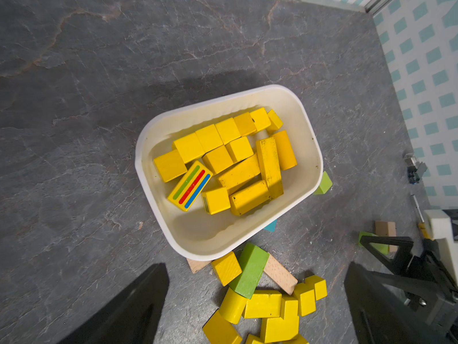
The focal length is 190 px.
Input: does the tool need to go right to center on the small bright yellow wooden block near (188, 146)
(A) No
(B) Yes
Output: A
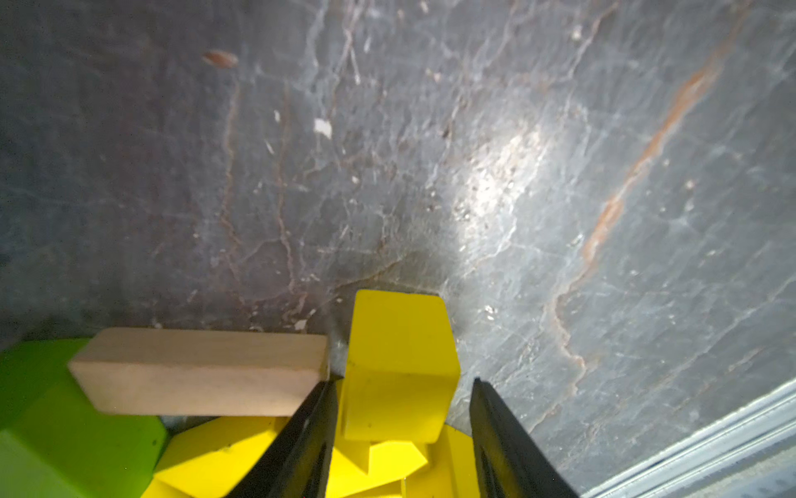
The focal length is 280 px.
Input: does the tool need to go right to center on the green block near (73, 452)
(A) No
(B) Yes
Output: A
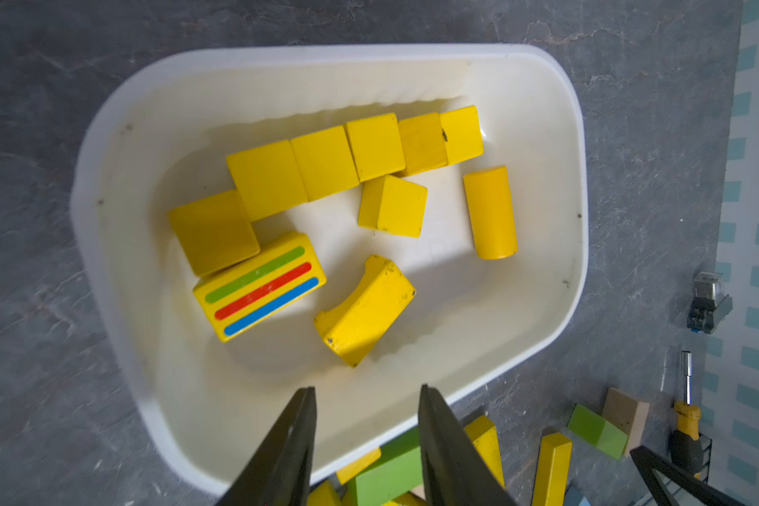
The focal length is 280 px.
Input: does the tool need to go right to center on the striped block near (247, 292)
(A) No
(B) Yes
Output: A
